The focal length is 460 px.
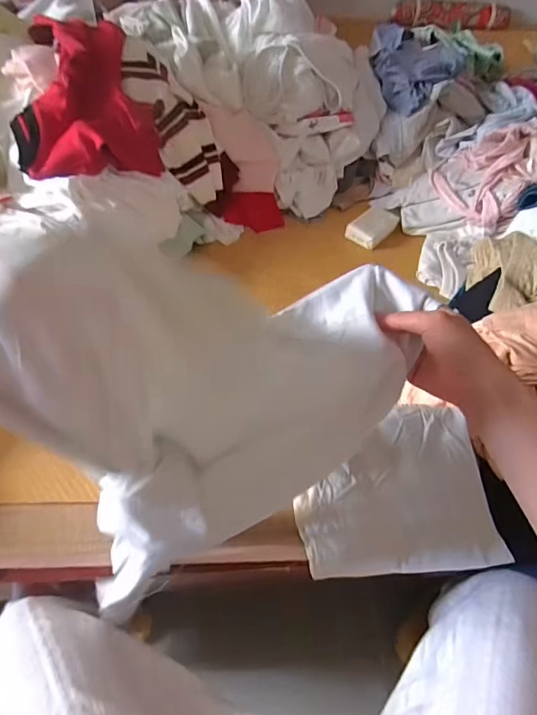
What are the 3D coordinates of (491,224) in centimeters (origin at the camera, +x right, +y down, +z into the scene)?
(41.0, -24.4, 83.8)

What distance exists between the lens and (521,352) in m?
0.59

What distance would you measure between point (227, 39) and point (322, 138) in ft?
0.87

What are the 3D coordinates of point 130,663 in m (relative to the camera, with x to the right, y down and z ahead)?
(-0.153, 0.339, 0.504)

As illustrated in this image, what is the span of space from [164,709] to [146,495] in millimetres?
304

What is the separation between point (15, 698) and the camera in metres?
0.45

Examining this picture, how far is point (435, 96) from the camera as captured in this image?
95.6 centimetres

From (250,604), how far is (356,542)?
0.49m

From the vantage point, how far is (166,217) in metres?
0.80

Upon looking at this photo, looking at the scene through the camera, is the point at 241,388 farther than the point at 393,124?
No

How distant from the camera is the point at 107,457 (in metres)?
0.29

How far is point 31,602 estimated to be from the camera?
20.76 inches

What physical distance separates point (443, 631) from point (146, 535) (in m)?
0.42

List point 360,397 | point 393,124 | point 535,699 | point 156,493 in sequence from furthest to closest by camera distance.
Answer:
point 393,124 → point 535,699 → point 360,397 → point 156,493

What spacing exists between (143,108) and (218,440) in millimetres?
621

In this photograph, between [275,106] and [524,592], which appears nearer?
[524,592]

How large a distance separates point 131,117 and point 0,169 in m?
0.23

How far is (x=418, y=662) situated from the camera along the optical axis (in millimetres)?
543

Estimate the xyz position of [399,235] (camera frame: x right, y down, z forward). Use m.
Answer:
(0.261, -0.242, 0.904)

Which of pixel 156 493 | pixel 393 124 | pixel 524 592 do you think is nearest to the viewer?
pixel 156 493

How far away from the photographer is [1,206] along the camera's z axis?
723mm

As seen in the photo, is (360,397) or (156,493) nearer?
(156,493)

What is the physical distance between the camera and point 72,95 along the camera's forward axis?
693 millimetres
